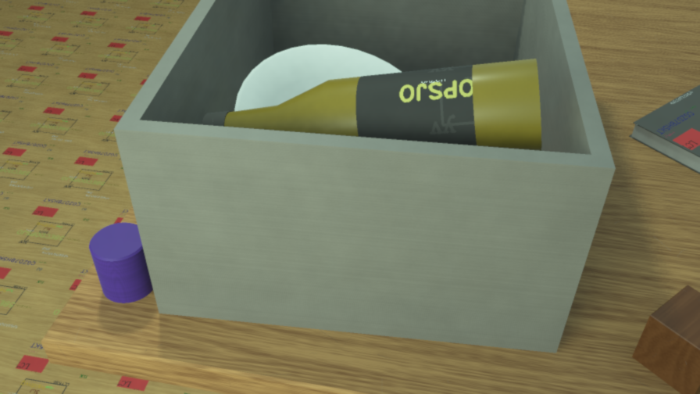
What's the distance from my viewpoint to the bottle at (414, 107) in cm? Number only.
44.1
How far away from the viewer does the cylinder at (121, 263) sit in cm? Number only.
51.4
How much distance lies between the cylinder at (121, 263) and the bottle at (414, 107), point to point in cm? Number only.
24.6
Could you work out the distance between point (102, 290) and point (532, 285) in cm? Number only.
32.6
Where along the depth axis is point (579, 78), counting from the camera in cm? Number only.
48.0
closer one? point (102, 290) / point (554, 241)
point (554, 241)
